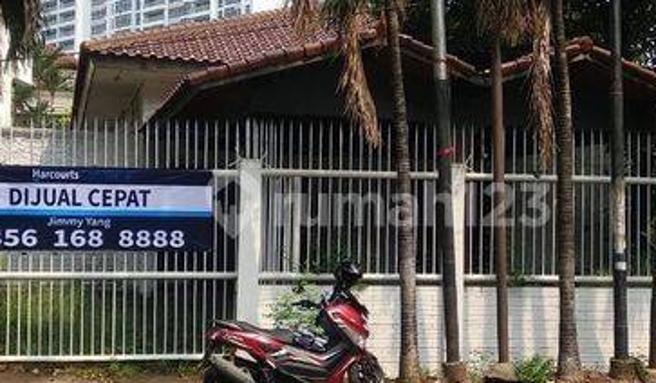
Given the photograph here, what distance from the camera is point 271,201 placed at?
13170 millimetres

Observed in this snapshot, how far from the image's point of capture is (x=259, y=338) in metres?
11.1

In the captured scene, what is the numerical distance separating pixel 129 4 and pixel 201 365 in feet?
37.8

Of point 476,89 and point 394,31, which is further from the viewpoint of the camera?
point 476,89

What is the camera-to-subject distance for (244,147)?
1343cm

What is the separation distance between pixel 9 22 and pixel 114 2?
10.1 meters

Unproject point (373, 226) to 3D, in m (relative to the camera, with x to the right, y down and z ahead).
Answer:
(0.50, 0.39, 13.21)

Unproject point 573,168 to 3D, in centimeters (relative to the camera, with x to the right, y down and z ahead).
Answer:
(284, -26, 1362)

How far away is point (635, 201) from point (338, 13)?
449 cm

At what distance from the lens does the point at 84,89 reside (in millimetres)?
20162

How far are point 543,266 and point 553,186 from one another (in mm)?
930

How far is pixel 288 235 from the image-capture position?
13.2m

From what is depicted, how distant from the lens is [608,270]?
1386 cm

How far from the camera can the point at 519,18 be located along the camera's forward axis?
12159mm

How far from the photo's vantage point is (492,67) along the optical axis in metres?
13.0

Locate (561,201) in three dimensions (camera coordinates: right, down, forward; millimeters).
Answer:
(2504, 107, 12656)

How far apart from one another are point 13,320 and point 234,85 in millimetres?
3995

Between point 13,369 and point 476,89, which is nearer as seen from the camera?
point 13,369

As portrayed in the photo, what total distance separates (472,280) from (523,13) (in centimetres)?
304

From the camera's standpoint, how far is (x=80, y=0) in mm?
24116
